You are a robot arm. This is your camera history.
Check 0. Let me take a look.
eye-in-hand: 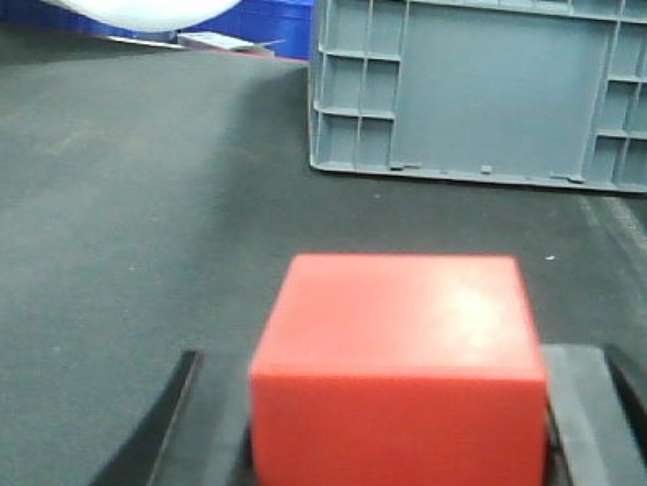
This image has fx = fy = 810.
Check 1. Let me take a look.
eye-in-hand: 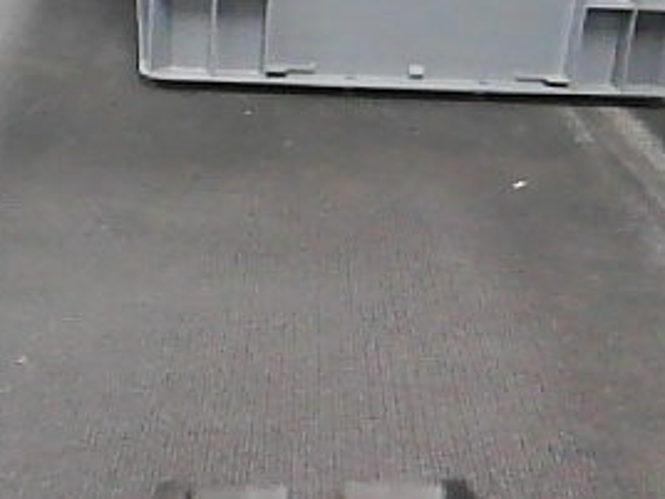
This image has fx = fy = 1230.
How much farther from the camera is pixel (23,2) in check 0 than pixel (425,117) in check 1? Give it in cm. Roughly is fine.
64 cm.
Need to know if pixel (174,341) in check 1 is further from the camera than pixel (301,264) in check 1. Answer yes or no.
No.
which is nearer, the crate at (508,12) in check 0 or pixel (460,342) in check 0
Pixel (460,342) in check 0.
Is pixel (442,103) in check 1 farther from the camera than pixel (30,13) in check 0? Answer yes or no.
No.
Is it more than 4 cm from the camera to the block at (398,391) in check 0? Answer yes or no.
Yes.
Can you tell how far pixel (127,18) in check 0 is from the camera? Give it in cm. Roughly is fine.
Approximately 130 cm.
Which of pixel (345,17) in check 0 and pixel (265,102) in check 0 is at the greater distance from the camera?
Pixel (265,102) in check 0.
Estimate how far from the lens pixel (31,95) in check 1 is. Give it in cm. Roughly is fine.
Approximately 82 cm.
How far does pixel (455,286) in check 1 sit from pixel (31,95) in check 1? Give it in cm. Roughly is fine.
Approximately 37 cm.
